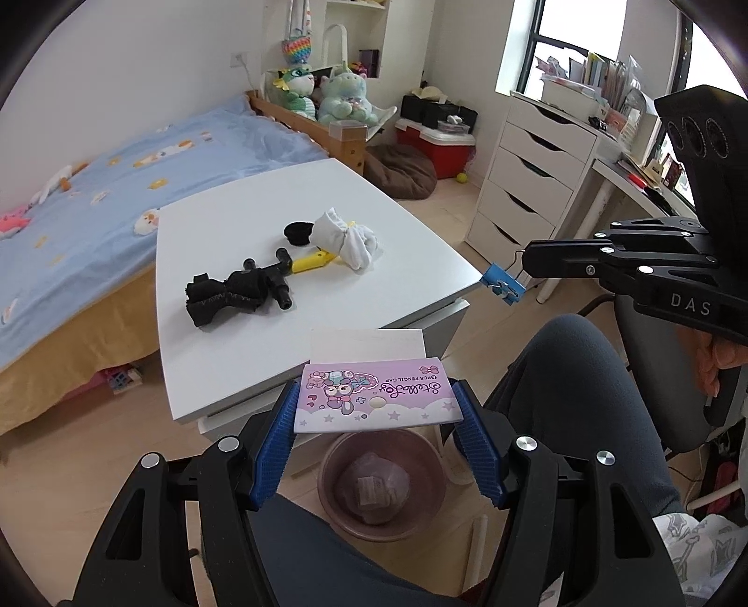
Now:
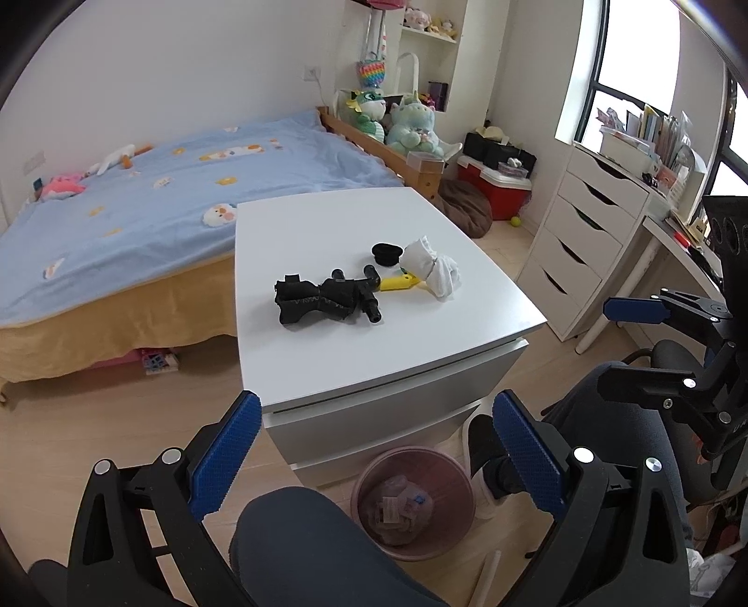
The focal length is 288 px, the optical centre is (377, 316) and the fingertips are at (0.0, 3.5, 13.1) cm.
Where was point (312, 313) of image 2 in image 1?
[224, 310]
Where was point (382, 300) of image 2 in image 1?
[295, 284]
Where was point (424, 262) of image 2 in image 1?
[333, 235]
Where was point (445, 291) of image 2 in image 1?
[361, 262]
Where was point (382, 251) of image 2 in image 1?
[294, 231]
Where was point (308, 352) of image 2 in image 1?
[224, 351]
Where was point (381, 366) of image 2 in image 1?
[297, 354]
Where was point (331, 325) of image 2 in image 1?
[243, 319]
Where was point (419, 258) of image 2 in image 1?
[327, 233]
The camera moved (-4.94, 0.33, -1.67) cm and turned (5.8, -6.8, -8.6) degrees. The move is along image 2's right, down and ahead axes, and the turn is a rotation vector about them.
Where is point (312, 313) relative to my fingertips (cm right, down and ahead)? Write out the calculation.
Match in image 1: (224, 310)
Lens distortion: too large to triangulate
Estimated depth ≈ 28.4 cm
Right of the camera = (x − centre x) × depth ÷ focal length = (312 − 377) × 28.4 ÷ 288 = -6.4 cm
Down from the camera = (y − centre y) × depth ÷ focal length = (313 − 316) × 28.4 ÷ 288 = -0.3 cm
From the fingertips = (right, down, depth) − fingertips = (-6.4, -0.3, 28.4) − (0.0, 3.5, 13.1) = (-6.4, -3.8, 15.3) cm
If I closed now, would that point be between the fingertips? no
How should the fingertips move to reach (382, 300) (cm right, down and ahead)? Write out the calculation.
Match in image 1: (295, 284)
Lens distortion: small
With the camera's turn undone = (295, 284) rotated by (-5.8, 6.8, 8.6) degrees = (335, 305)
Shift in x = 335 − 382 = -47 px
Pixels from centre = 335 − 377 = -42 px
Depth = (focal length × move right − pixels from centre × move ahead) ÷ shift = (288 × (-4.94) − (-42) × (-1.67)) ÷ (-47) = (-1422.72 − 70.14) ÷ (-47) = -1492.86 ÷ (-47) = 31.8 cm
Right of the camera = (x − centre x) × depth ÷ focal length = (382 − 377) × 31.8 ÷ 288 = 0.6 cm
Down from the camera = (y − centre y) × depth ÷ focal length = (300 − 316) × 31.8 ÷ 288 = -1.8 cm
From the fingertips = (right, down, depth) − fingertips = (0.6, -1.8, 31.8) − (0.0, 3.5, 13.1) = (0.6, -5.3, 18.7) cm
If I closed now, would that point be between the fingertips? no
